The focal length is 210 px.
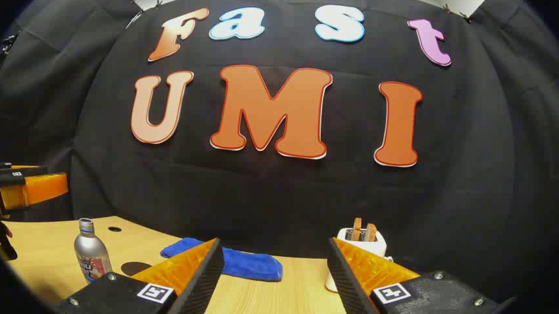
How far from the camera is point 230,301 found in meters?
0.33

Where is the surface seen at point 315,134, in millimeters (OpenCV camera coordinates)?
(103, -74, 588)

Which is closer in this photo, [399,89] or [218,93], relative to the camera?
[399,89]

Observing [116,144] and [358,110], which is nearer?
[358,110]

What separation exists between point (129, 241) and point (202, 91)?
63.8 centimetres

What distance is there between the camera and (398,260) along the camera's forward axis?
53.6cm

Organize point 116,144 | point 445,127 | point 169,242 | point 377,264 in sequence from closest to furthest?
1. point 377,264
2. point 445,127
3. point 169,242
4. point 116,144

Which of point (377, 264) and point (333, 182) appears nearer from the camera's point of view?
point (377, 264)

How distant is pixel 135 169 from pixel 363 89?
867 mm

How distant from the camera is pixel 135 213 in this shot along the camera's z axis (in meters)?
0.66

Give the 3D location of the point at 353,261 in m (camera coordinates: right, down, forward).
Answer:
(0.048, 0.077, 0.112)

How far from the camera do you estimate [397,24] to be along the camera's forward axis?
1.856 feet

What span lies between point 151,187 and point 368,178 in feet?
2.40

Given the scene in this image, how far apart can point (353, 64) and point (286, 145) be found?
375mm

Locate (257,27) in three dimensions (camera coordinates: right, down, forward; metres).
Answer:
(-0.082, -0.562, 0.649)

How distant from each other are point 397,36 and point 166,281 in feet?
3.02

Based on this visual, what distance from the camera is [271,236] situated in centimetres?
60.9

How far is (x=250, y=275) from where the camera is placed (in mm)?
450

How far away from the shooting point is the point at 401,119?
0.54 m

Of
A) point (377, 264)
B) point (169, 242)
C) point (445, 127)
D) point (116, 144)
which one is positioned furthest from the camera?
point (116, 144)

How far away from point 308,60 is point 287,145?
33.0 centimetres

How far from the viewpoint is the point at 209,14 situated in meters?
0.68

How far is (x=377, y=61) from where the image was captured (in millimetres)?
571
